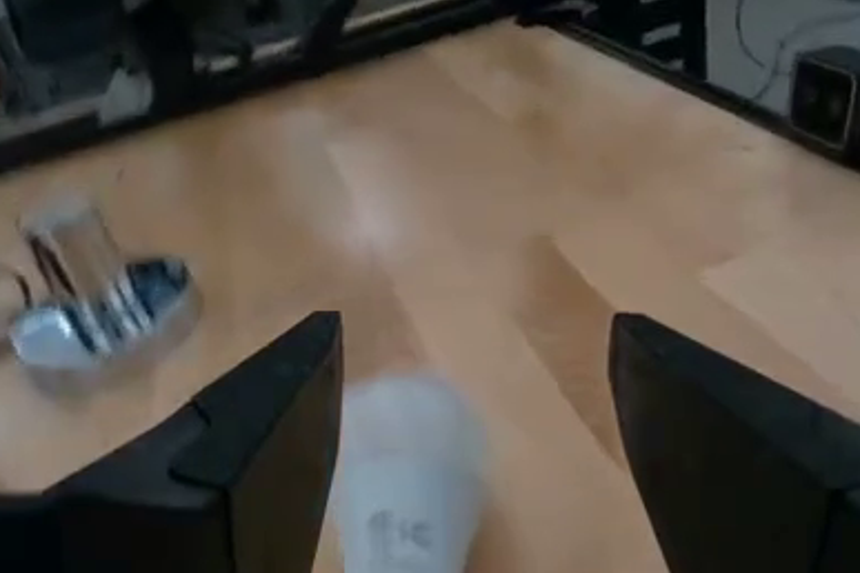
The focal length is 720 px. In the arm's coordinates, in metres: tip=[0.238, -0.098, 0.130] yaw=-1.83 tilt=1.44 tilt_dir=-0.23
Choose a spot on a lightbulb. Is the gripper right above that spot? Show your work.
Lightbulb: at (405, 494)
Going straight down, the gripper lands: below the image
Offset right in the image ≈ -0.034 m
Offset up in the image ≈ 0.065 m
Image right, in the arm's axes = (cos(yaw), sin(yaw)) = (cos(-1.83), sin(-1.83)) = (-0.256, -0.967)
Image up, in the arm's axes = (-sin(yaw), cos(yaw)) = (0.967, -0.256)
Move = offset right × image right + offset up × image up = -0.034 × (-0.256, -0.967) + 0.065 × (0.967, -0.256) = (0.072, 0.016) m
Goal = tip + move = (0.238, -0.098) + (0.072, 0.016) = (0.310, -0.082) m
Length of the move = √(0.072² + 0.016²) = 0.074 m
Lined up (within 0.02 m)? 0.074 ≥ 0.02, so no
